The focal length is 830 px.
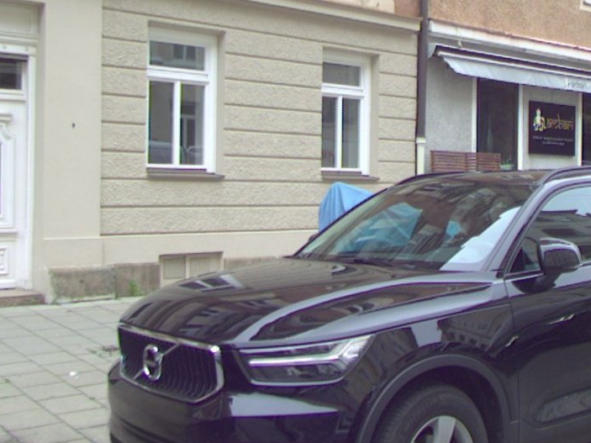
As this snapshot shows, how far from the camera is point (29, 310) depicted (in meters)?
8.70

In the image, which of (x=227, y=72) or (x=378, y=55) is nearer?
(x=227, y=72)

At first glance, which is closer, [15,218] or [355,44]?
[15,218]

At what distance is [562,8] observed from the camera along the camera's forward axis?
15094 mm

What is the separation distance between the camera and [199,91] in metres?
11.3

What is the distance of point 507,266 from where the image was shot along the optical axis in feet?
12.6

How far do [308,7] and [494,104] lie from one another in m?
4.95

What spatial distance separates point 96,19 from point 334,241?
566cm

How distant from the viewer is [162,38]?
1044 centimetres

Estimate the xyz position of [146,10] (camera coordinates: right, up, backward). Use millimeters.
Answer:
(-1801, 2449, -9983)

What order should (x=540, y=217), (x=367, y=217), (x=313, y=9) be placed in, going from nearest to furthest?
(x=540, y=217), (x=367, y=217), (x=313, y=9)

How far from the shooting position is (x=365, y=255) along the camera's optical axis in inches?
164

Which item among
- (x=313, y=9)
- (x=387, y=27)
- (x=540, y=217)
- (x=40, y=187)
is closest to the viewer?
(x=540, y=217)

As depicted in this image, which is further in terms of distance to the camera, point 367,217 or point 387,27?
point 387,27

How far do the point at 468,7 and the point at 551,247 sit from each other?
10.4 meters

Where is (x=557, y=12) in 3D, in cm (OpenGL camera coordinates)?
(477, 367, -1498)

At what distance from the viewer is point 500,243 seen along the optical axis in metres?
3.96

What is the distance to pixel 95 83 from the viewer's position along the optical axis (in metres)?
9.63

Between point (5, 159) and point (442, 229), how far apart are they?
5.71 meters

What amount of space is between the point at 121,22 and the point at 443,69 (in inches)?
222

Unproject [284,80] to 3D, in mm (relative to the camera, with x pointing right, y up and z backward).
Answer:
(-150, 1852, -11294)

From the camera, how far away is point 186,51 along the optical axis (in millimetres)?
13015

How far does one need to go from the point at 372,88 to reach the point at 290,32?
1.84 m
